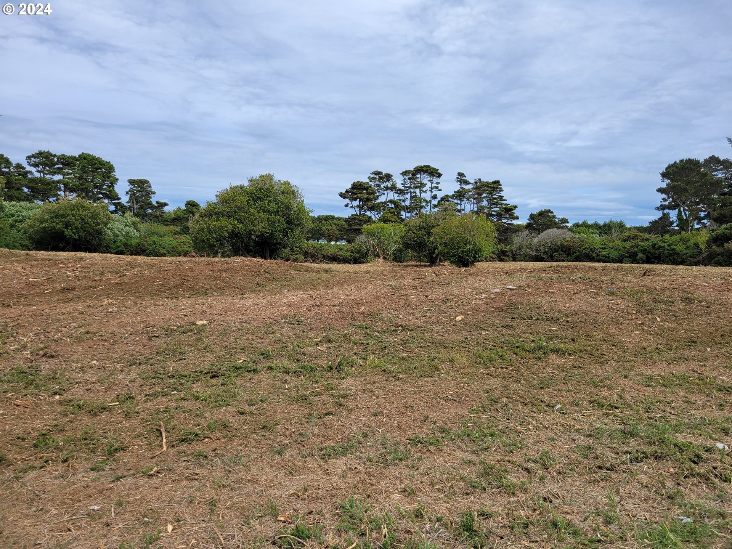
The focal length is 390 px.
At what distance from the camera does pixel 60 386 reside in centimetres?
414

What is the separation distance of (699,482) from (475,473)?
56.1 inches

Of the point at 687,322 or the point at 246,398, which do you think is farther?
the point at 687,322

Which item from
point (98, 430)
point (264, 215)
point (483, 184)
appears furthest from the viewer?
point (483, 184)

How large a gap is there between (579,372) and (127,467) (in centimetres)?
449

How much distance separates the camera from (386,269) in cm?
1406

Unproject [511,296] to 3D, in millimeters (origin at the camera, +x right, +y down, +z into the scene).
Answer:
(2541, 377, 6914)

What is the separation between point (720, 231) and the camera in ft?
56.7

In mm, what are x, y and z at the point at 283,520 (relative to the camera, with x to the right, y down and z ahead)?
(-483, 1440, 2311)

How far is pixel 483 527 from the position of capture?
2219 mm

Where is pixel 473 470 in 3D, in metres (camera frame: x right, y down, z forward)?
(0.76, 1.39, 2.79)

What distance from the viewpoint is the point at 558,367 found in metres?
4.64

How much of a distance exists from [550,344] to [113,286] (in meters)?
8.15

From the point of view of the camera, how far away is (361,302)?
273 inches

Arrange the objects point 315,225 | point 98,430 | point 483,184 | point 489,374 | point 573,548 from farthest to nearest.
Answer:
point 483,184
point 315,225
point 489,374
point 98,430
point 573,548

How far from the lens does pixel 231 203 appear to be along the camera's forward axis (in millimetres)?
15414

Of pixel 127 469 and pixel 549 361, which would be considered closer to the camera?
pixel 127 469

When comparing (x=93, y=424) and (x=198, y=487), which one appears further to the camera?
(x=93, y=424)

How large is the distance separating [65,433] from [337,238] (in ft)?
120

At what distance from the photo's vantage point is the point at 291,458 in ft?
9.97

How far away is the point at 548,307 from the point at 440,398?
10.7 ft

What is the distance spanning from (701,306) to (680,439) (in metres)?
4.15

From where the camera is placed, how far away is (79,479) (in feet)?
9.20
